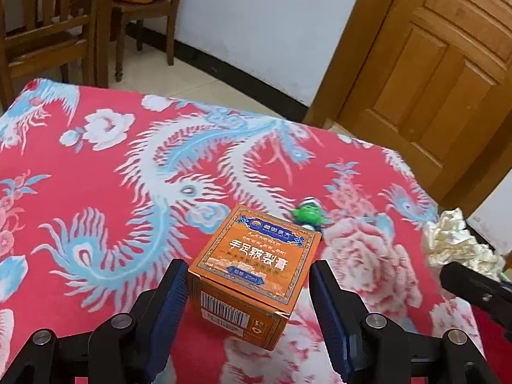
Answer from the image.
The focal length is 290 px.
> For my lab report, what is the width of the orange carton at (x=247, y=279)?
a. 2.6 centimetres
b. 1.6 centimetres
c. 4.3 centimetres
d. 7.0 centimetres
c
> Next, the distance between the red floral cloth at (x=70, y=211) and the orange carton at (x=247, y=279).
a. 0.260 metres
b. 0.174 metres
b
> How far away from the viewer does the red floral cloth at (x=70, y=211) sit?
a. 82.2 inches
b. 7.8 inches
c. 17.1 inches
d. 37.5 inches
b
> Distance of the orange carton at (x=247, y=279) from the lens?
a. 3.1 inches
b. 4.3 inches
b
